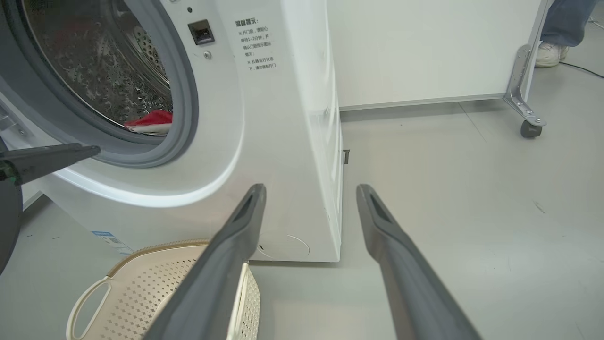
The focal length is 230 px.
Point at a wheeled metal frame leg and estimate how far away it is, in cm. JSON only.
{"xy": [533, 124], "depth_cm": 64.7}
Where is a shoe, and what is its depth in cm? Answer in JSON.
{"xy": [552, 52], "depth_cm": 97.8}
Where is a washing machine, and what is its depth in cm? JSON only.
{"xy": [219, 62], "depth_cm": 25.2}
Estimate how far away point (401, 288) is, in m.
0.07
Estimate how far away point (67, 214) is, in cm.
87.6
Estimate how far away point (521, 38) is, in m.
0.63
